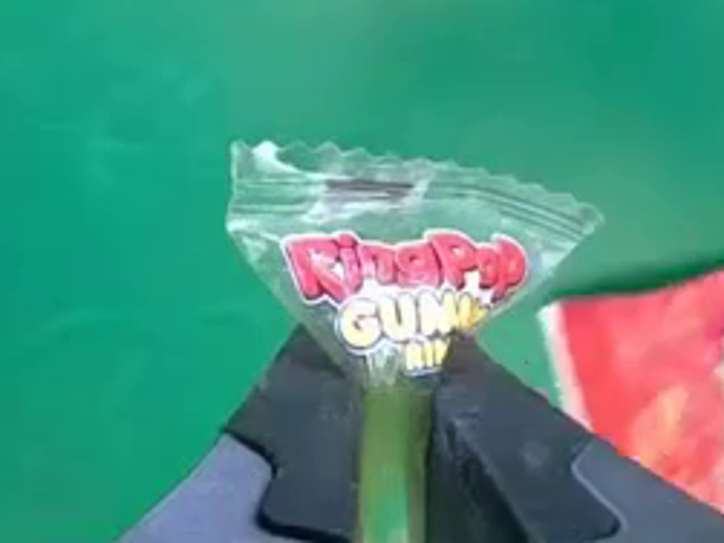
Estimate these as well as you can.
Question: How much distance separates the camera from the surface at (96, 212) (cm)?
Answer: 26

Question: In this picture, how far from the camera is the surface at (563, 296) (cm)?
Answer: 24

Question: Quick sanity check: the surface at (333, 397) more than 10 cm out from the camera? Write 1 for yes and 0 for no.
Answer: 0

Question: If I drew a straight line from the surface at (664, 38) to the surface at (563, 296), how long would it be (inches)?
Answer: 3

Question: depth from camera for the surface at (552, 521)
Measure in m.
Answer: 0.06

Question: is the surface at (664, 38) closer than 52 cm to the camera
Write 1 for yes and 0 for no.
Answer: 1

